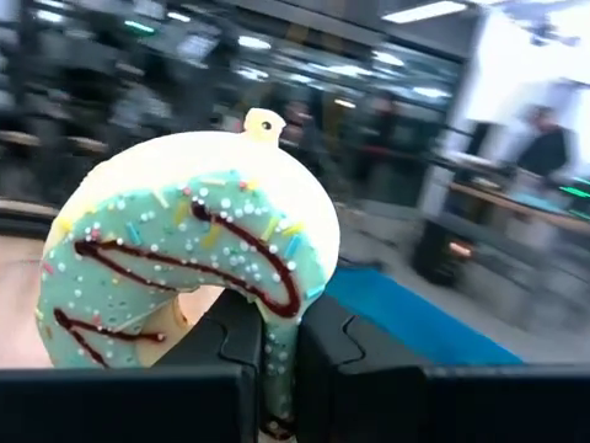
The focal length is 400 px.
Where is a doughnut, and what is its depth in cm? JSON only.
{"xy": [203, 209], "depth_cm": 7.8}
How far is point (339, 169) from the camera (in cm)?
439.5
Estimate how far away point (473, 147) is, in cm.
401.8
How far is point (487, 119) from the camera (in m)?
3.985
